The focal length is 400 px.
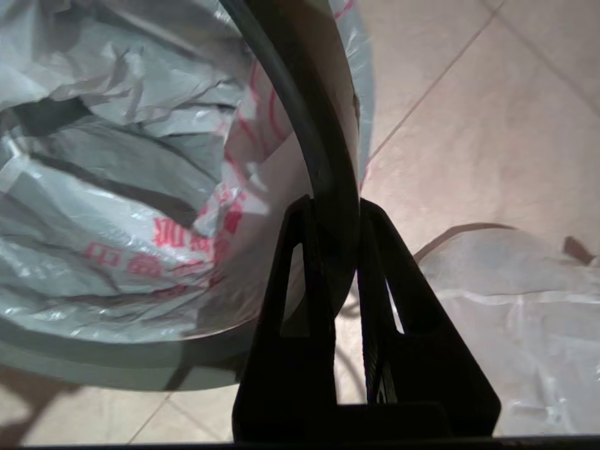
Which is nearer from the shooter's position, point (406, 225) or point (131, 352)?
point (131, 352)

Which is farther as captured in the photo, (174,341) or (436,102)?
(436,102)

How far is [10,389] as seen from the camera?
479mm

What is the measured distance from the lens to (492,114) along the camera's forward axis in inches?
18.83

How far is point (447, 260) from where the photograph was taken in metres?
0.435

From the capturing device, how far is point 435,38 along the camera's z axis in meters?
0.473

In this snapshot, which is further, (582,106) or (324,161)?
(582,106)

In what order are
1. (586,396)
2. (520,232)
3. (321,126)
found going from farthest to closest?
1. (520,232)
2. (586,396)
3. (321,126)

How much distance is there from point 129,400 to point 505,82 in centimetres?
59.8

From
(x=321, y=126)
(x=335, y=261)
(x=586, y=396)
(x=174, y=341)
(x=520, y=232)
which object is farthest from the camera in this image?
(x=520, y=232)

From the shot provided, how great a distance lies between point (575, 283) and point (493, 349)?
0.309ft

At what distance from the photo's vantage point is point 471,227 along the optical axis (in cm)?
48.2

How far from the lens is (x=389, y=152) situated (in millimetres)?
475

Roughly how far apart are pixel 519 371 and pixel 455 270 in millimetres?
115

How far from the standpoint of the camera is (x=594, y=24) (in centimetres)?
48.0

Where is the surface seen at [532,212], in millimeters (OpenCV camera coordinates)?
(285, -16, 484)

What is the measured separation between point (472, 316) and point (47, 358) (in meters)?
0.349

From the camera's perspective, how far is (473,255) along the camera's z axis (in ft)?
1.390

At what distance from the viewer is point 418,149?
1.563ft

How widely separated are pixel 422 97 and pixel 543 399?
1.107ft

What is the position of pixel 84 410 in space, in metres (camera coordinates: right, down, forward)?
(-0.262, 0.225, 0.484)

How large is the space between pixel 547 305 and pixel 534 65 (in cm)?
30.1

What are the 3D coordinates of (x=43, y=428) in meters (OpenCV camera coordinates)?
(-0.311, 0.247, 0.483)
